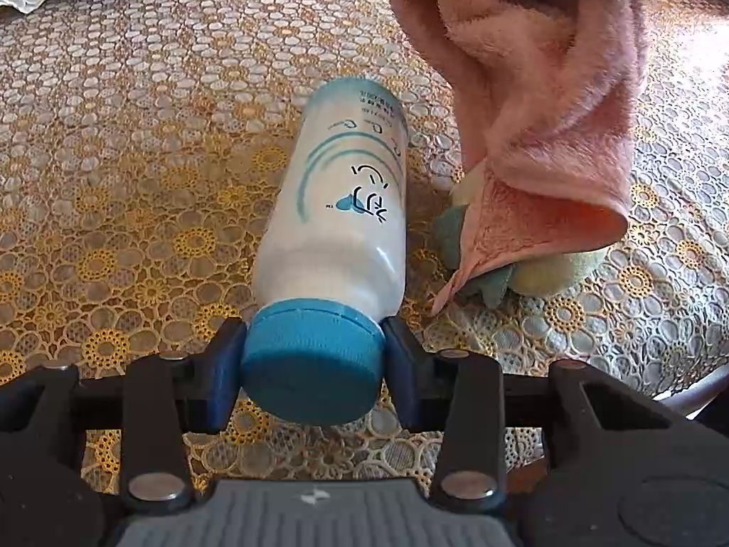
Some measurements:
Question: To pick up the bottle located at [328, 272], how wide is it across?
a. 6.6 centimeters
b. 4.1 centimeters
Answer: b.

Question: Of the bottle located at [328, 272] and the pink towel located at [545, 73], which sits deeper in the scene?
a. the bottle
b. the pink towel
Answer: b.

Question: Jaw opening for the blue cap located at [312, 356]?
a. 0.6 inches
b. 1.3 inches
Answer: b.

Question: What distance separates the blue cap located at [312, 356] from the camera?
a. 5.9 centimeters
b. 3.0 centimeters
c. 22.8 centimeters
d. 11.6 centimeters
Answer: d.

